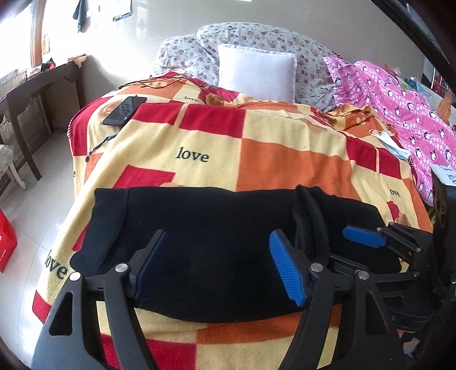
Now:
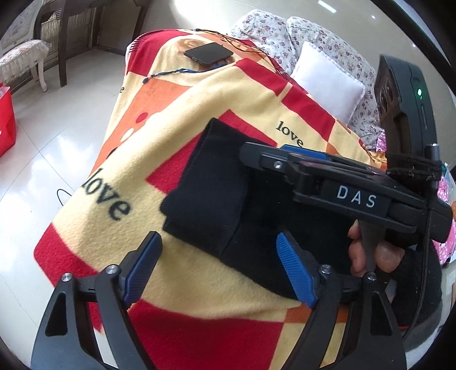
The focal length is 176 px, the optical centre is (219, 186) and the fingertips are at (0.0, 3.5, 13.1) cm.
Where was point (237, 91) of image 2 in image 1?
[131, 144]
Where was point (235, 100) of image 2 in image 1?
[131, 153]
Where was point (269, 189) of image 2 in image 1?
[138, 230]
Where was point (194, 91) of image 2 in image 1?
[99, 164]
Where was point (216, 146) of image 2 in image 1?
[100, 211]
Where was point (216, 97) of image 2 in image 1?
[112, 162]
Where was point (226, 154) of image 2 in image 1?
[108, 213]
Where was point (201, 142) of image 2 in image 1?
[92, 212]
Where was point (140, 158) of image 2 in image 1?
[65, 237]
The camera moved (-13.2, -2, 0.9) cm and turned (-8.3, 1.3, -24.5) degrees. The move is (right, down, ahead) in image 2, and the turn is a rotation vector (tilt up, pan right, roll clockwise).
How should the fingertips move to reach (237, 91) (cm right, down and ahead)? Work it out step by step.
In image 1: (131, 144)
Lens distortion: too large to triangulate
Depth by eye: about 24.5 cm
Right of the camera: about 2.9 cm
Down from the camera: about -14.9 cm
Offset = (right, down, depth) - fingertips = (2.9, -14.9, 24.5) - (0.0, 3.5, 13.1) = (2.9, -18.4, 11.4) cm
Between the fingers? no
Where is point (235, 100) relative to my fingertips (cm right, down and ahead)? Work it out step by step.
In image 1: (131, 153)
Lens distortion: too large to triangulate
Depth by eye: about 23.9 cm
Right of the camera: about 2.4 cm
Down from the camera: about -12.9 cm
Offset = (right, down, depth) - fingertips = (2.4, -12.9, 23.9) - (0.0, 3.5, 13.1) = (2.4, -16.4, 10.8) cm
Between the fingers? no
